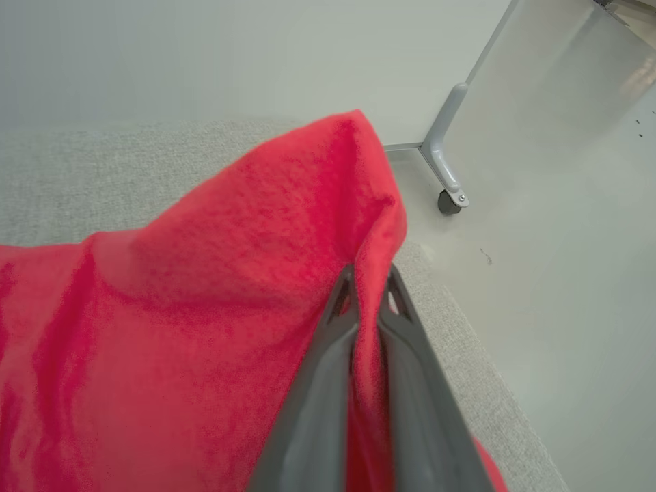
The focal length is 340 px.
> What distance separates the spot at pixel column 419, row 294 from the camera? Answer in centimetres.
23.2 cm
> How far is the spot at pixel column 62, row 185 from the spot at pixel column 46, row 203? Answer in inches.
0.6 in
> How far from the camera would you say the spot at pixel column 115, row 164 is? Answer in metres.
0.230 m
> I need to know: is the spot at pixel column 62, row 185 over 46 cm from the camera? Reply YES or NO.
NO
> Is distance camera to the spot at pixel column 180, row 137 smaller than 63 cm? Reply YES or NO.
YES
